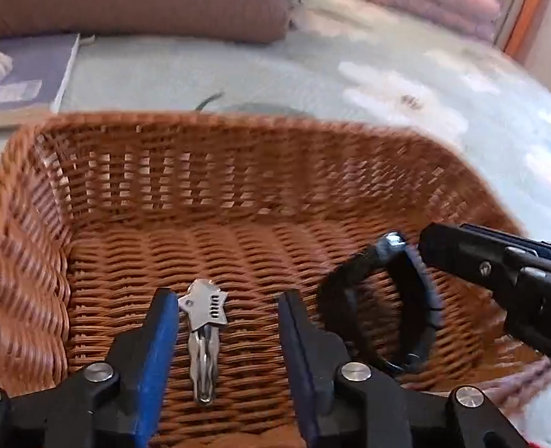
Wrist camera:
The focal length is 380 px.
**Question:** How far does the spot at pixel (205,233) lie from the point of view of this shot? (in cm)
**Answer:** 21.2 centimetres

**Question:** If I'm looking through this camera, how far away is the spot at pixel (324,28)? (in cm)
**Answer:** 62.3 centimetres

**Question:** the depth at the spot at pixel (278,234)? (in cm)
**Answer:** 22.8 centimetres

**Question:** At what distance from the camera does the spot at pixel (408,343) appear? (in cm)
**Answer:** 17.1 centimetres

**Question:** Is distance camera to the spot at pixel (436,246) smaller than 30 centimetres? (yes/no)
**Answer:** Yes

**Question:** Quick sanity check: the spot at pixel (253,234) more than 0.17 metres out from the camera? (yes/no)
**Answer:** Yes

